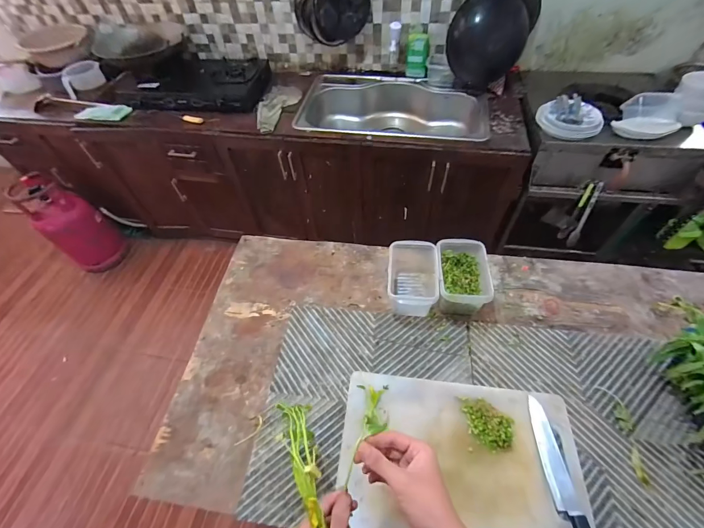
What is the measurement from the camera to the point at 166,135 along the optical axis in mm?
1509

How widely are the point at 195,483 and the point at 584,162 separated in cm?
154.8

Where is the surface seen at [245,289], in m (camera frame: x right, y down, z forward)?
(-0.263, 0.063, 0.801)

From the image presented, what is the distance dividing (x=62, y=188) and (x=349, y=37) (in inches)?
69.51

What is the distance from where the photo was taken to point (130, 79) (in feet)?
5.49

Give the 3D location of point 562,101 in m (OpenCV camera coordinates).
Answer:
(0.793, -0.611, 1.214)

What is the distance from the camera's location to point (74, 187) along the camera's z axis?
1892mm

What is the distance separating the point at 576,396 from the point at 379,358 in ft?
1.23

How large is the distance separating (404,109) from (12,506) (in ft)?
7.98

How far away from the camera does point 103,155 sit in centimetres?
167.3

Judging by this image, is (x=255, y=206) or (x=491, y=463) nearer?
(x=491, y=463)

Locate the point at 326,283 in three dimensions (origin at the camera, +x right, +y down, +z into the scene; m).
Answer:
(-0.063, 0.048, 0.786)

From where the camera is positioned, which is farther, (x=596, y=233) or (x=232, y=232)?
(x=232, y=232)

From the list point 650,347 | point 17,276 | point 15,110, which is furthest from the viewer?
point 17,276

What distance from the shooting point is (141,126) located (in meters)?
1.64

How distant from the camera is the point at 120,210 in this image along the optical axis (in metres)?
2.01

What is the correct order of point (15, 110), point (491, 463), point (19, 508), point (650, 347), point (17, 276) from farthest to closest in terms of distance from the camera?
point (17, 276)
point (15, 110)
point (19, 508)
point (650, 347)
point (491, 463)

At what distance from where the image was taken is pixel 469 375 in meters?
0.64

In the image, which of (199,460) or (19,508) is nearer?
(199,460)

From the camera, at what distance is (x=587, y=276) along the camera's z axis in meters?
0.75

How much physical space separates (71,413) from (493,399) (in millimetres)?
1855

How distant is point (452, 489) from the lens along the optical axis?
529mm

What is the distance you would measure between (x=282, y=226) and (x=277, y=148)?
1.918 ft
